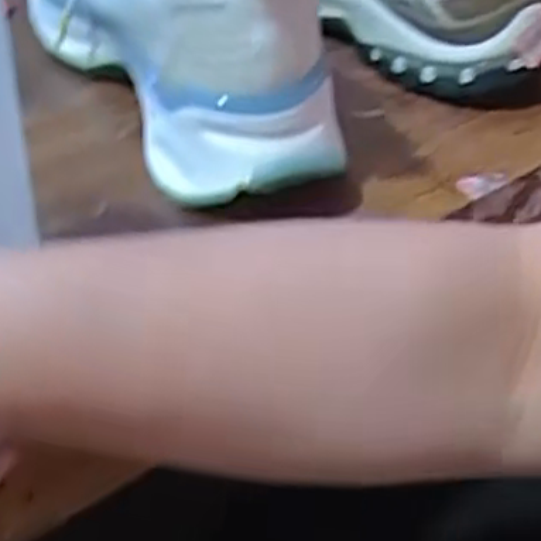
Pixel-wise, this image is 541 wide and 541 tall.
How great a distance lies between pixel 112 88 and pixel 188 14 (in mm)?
127

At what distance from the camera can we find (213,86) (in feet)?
1.325

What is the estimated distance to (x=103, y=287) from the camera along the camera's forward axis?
285 mm

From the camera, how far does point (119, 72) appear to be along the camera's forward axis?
504mm

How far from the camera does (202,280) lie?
0.294 meters

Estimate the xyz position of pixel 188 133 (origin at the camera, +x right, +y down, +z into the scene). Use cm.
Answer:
(-3.6, -5.9, 41.7)

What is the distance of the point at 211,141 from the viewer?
41.0cm

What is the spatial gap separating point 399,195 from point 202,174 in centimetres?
9.8

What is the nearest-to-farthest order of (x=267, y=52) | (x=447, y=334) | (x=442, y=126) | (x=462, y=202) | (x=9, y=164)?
1. (x=447, y=334)
2. (x=9, y=164)
3. (x=267, y=52)
4. (x=462, y=202)
5. (x=442, y=126)

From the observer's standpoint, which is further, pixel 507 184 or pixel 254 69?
pixel 507 184

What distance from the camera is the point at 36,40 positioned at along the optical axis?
551 millimetres

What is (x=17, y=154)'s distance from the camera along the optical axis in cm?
32.9

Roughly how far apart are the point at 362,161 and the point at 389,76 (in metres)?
0.092

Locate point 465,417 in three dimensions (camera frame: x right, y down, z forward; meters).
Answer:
(0.064, 0.048, 0.307)

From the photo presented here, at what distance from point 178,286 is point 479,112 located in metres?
0.277

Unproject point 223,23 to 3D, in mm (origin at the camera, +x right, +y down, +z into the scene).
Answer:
(-19, -99, 392)

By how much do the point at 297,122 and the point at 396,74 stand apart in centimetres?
14.5

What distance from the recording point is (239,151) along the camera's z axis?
40.6 cm

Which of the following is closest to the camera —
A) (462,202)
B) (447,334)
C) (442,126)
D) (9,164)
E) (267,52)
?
(447,334)

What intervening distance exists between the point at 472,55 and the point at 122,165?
19.5cm

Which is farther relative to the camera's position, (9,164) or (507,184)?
(507,184)

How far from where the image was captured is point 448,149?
483mm

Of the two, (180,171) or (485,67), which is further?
(485,67)
